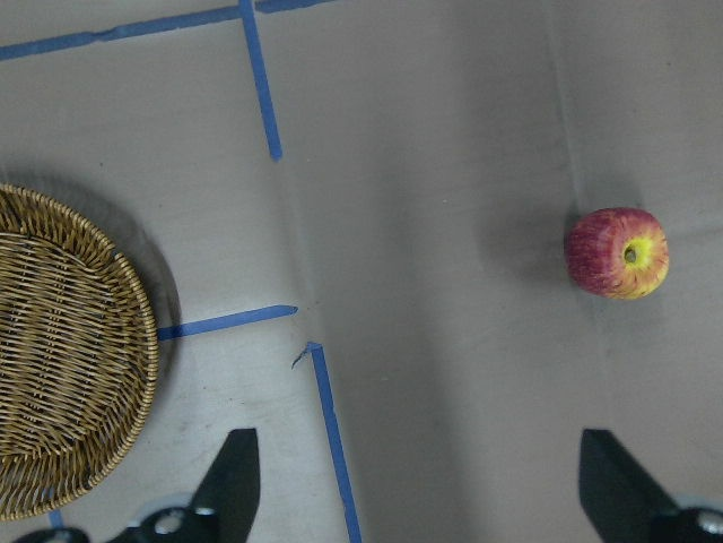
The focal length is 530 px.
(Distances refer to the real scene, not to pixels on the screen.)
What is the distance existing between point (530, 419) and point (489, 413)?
0.037m

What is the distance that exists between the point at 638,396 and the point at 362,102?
13.57 inches

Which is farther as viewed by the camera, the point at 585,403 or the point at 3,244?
the point at 585,403

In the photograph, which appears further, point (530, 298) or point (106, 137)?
point (530, 298)

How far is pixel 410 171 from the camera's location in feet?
1.359

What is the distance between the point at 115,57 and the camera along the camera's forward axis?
0.384m

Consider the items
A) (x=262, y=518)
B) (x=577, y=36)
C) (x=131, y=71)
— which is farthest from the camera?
(x=262, y=518)

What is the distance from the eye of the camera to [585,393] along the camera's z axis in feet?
1.494

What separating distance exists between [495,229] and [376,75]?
0.498 feet

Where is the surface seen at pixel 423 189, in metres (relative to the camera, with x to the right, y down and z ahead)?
(0.041, -0.065, 0.417)

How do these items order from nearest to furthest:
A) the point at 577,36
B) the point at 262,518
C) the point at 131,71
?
the point at 131,71 < the point at 577,36 < the point at 262,518

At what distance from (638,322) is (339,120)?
11.95 inches

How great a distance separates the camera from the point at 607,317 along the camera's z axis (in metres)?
0.448

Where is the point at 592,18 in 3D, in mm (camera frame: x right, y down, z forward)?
(172, -197, 410)

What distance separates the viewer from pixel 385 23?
0.395 metres

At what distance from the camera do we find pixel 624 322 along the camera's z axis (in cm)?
45.0

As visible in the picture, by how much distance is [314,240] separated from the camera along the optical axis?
1.362 ft

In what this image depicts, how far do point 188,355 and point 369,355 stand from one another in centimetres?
14.5

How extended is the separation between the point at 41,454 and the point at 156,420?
9.0 cm

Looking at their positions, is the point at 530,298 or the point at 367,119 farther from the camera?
the point at 530,298

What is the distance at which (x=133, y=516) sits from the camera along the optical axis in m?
0.430

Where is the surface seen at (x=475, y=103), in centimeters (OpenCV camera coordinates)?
(8.1, -13.1, 41.0)

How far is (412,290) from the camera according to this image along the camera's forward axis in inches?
16.83
